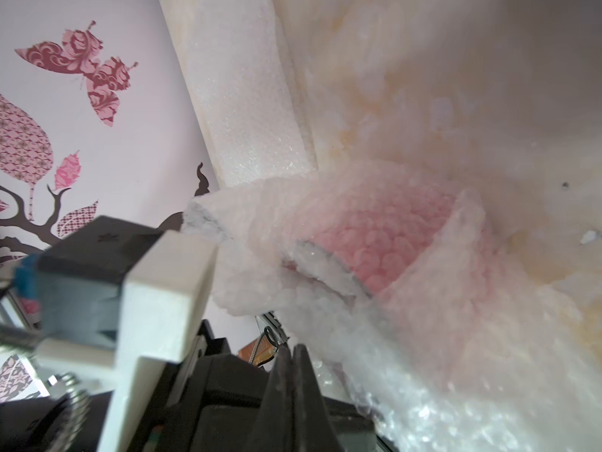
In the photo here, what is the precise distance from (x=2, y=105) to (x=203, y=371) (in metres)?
0.638

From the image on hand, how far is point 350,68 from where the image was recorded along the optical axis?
17.6cm

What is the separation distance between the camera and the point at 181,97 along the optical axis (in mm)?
583

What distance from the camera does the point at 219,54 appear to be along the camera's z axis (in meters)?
0.334

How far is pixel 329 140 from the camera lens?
0.715ft

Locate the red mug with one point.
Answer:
(382, 242)

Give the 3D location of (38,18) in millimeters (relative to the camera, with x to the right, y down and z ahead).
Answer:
(-490, -361, 446)

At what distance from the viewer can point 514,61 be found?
0.107 meters

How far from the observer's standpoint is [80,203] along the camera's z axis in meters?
0.509

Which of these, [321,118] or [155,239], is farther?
[321,118]

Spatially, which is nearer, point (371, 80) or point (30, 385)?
point (371, 80)

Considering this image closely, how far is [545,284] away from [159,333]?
169 millimetres

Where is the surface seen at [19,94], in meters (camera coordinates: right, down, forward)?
(-0.520, -0.226, 0.445)

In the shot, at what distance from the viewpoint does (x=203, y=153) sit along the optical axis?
623mm

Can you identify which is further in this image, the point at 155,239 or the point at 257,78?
the point at 257,78

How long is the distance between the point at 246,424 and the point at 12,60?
69.7 centimetres

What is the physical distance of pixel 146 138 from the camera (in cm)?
55.6

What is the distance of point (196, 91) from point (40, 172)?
0.333 meters
